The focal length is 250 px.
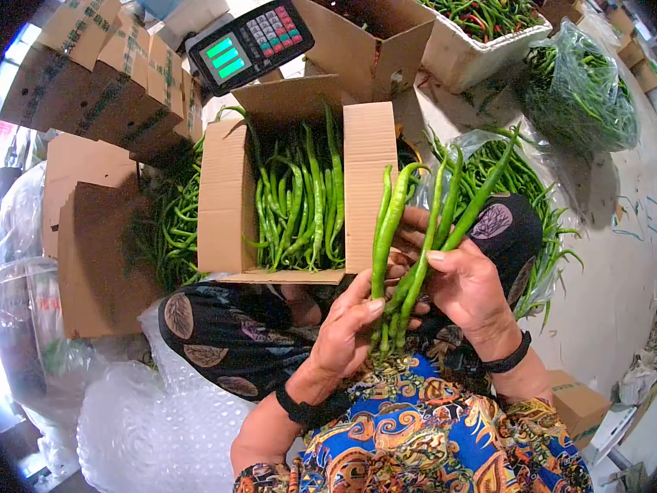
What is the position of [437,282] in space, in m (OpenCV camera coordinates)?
(0.118, 0.039, 0.252)

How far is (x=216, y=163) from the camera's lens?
1.353ft

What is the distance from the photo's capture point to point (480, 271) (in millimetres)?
195

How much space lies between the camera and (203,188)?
1.345 ft

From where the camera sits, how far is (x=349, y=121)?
39.2 centimetres

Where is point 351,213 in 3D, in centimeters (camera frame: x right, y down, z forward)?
(3.5, -5.2, 38.9)

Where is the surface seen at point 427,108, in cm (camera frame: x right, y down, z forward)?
(30.4, -43.2, 65.6)

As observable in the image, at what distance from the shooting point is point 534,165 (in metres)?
0.582

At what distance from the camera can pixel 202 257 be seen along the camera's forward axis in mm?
407

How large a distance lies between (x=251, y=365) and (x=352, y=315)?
0.210m

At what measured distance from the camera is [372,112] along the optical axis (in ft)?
1.238

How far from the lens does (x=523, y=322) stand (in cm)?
61.0

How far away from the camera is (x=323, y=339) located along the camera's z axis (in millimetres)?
255

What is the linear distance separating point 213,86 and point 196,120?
383mm
